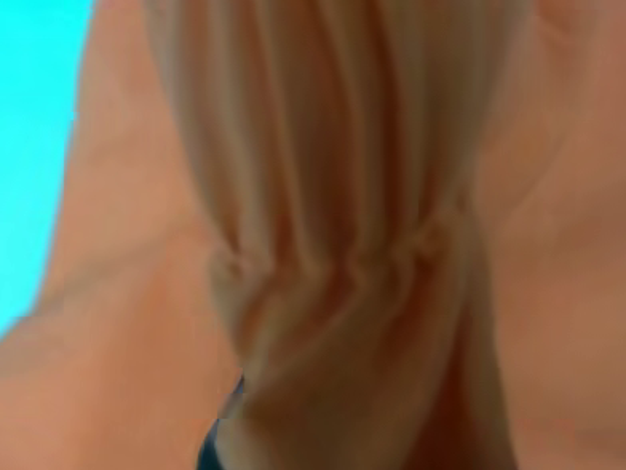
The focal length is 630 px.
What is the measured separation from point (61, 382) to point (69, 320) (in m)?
0.013

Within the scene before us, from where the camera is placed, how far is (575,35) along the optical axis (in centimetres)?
13.2

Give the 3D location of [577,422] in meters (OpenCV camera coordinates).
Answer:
(0.053, 0.038, 0.125)

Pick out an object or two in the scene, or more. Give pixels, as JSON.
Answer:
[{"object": "gathered waistband", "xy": [348, 227]}]

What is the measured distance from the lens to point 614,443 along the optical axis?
125mm

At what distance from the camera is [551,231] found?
12.8 centimetres

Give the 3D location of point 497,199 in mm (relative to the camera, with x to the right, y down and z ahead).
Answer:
(35, -7, 123)

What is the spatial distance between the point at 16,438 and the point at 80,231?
0.046 m

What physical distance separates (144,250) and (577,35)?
9.6 cm

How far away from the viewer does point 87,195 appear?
0.128 metres

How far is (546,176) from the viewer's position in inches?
5.06

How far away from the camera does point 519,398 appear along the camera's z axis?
4.93 inches

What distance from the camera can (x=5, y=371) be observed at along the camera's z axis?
0.413 ft

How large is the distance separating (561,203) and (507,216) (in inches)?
0.50

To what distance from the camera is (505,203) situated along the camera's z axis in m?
0.124
